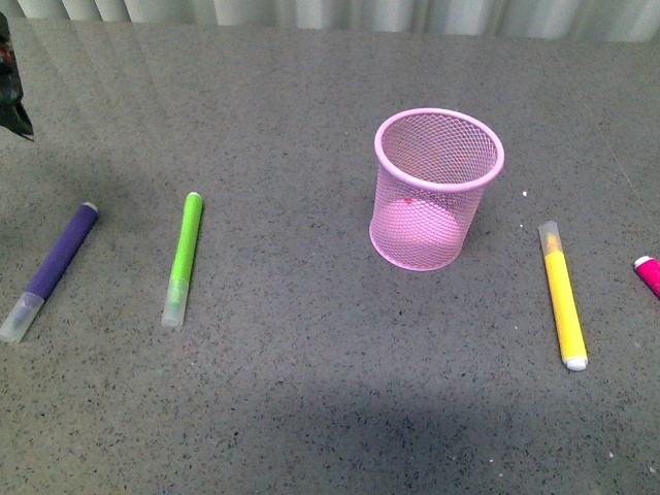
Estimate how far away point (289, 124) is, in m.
0.46
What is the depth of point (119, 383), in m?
0.28
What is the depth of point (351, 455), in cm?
25.1
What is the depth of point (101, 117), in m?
0.47
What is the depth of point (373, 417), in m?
0.27
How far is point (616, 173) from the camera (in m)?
0.42
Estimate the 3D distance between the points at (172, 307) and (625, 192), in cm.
43.7
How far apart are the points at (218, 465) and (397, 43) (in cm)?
58.0
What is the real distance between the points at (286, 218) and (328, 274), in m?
0.07
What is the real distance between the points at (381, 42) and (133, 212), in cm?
42.4
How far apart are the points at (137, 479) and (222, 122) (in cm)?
35.9
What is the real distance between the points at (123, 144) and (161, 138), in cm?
4.0
